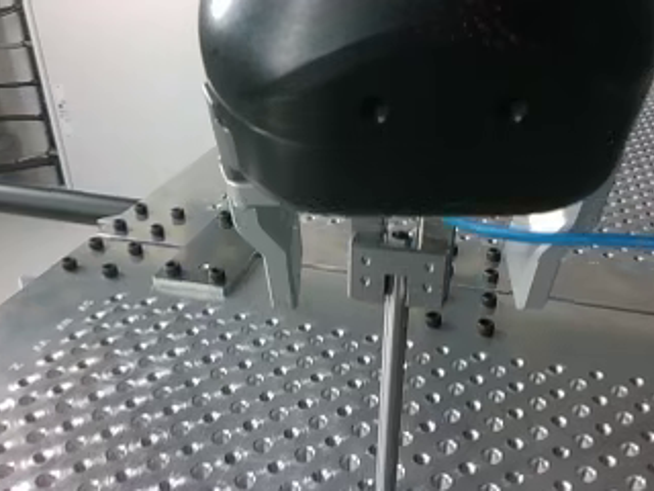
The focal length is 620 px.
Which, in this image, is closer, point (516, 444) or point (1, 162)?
point (516, 444)

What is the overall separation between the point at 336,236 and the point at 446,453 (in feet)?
0.704

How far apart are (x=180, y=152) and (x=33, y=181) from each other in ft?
2.589

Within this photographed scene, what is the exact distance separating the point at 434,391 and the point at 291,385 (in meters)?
0.073

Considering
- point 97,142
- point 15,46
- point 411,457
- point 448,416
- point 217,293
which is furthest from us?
point 15,46

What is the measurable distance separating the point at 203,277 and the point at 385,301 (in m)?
0.222

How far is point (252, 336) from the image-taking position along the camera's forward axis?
0.351 metres

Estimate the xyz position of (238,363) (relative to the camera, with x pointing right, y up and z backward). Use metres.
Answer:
(-0.047, -0.062, -0.330)

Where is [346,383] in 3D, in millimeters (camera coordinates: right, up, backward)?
(10, -70, -314)

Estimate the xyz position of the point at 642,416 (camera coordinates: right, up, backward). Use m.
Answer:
(0.151, -0.082, -0.289)

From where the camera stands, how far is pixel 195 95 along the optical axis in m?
1.717

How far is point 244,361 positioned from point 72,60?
66.26 inches

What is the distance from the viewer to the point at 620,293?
1.264ft

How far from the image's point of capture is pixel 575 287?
39.2 cm

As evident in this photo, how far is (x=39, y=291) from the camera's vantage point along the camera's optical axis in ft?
1.299

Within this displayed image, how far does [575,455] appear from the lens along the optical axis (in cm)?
26.9

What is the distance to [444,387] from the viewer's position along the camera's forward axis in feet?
1.015

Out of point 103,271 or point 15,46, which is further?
point 15,46

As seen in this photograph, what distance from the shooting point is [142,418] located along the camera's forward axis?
0.297 m

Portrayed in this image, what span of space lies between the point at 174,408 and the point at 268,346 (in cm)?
6.2

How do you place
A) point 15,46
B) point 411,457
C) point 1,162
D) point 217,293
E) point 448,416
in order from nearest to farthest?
1. point 411,457
2. point 448,416
3. point 217,293
4. point 15,46
5. point 1,162

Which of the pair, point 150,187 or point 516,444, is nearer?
point 516,444

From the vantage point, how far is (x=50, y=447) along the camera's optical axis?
28.1cm
